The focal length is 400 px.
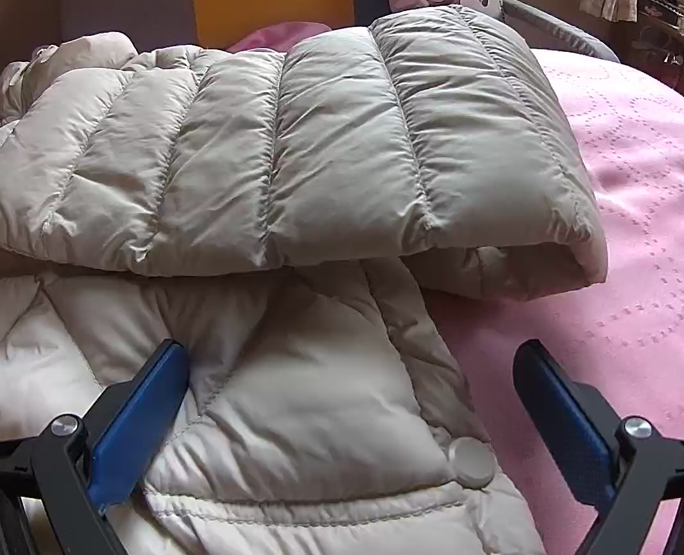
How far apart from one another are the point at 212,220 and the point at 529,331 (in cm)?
11.9

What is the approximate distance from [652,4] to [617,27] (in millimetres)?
227

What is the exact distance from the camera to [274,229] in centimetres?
10.7

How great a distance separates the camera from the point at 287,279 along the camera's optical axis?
136 mm

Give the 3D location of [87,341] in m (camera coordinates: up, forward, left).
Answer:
(-0.024, 0.120, 0.090)

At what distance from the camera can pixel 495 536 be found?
8.9 centimetres

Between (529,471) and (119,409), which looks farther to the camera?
(529,471)

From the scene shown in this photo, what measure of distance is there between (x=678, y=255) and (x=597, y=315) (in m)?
0.08

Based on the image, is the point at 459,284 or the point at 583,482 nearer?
the point at 583,482

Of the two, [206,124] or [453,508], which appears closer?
[453,508]

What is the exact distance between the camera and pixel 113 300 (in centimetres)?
12.5

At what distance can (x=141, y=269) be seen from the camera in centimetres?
11.9

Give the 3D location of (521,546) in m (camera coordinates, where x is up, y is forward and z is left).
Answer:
(-0.077, 0.086, -0.049)

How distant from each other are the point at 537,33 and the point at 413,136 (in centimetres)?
92.3

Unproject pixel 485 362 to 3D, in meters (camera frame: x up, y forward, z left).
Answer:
(-0.031, 0.133, -0.050)

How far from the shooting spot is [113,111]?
144 mm

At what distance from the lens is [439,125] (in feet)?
0.35

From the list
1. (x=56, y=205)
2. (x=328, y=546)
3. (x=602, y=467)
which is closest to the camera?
(x=602, y=467)

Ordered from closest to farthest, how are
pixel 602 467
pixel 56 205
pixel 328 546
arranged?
pixel 602 467 < pixel 328 546 < pixel 56 205

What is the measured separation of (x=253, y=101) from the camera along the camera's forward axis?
0.448ft

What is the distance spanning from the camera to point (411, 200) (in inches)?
3.85

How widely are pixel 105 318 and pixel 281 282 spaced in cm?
6.5

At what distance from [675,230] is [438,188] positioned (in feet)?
0.61
